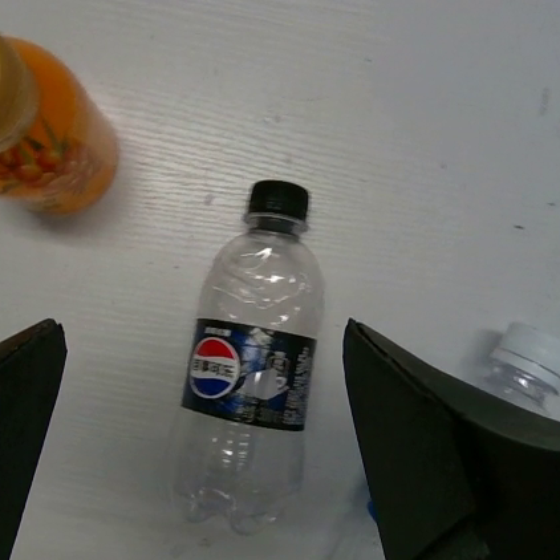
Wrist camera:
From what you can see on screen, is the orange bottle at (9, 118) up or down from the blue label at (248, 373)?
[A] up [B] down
[A] up
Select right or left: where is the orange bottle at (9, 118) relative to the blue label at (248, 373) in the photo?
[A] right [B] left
[B] left
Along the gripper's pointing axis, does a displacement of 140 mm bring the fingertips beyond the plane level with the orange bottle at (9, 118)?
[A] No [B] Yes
[B] Yes
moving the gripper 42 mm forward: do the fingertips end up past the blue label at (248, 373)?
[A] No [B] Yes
[B] Yes
